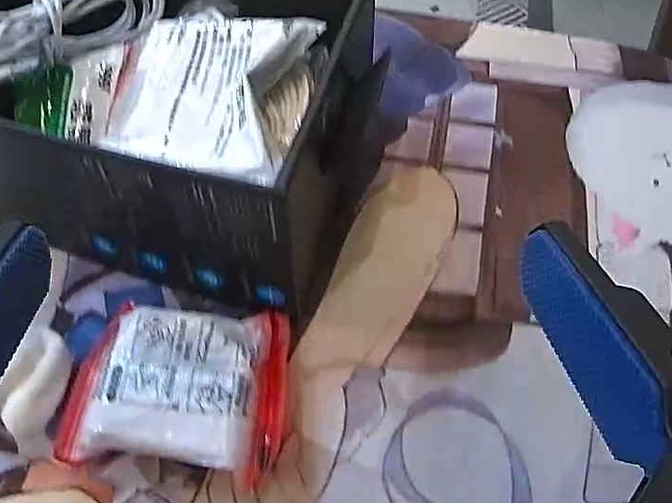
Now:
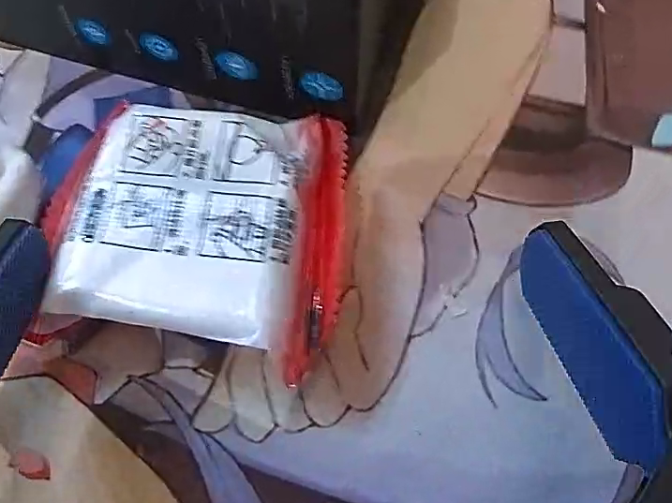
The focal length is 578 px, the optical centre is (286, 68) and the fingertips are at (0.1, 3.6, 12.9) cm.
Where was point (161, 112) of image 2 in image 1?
[158, 312]
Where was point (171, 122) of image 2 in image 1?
[166, 319]
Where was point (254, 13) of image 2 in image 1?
[221, 246]
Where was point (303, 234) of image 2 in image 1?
[257, 397]
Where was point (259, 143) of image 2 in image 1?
[226, 336]
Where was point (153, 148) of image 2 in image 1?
[153, 338]
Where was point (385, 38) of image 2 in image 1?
[319, 255]
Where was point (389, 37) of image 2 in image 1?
[323, 253]
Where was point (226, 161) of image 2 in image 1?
[204, 348]
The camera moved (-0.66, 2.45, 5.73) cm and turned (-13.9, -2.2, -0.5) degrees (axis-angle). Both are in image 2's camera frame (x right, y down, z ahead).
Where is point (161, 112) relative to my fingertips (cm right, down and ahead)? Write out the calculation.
In image 1: (158, 312)
Lens distortion: too large to triangulate
Depth ≈ 12.6 cm
Right of the camera = (x - centre x) · depth / focal length = (161 - 286) · 12.6 / 578 = -2.7 cm
Down from the camera = (y - centre y) · depth / focal length = (112 - 68) · 12.6 / 578 = 1.0 cm
Offset = (right, down, depth) - fingertips = (-2.7, 1.0, 12.6) - (0.1, 3.6, 12.9) = (-2.8, -2.6, -0.3) cm
Would closing now pinch that exact spot? no
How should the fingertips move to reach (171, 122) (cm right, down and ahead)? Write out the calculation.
In image 1: (166, 319)
Lens distortion: too large to triangulate
Depth ≈ 12.4 cm
Right of the camera = (x - centre x) · depth / focal length = (171 - 286) · 12.4 / 578 = -2.5 cm
Down from the camera = (y - centre y) · depth / focal length = (122 - 68) · 12.4 / 578 = 1.2 cm
Offset = (right, down, depth) - fingertips = (-2.5, 1.2, 12.4) - (0.1, 3.6, 12.9) = (-2.6, -2.4, -0.5) cm
Would closing now pinch that exact spot? no
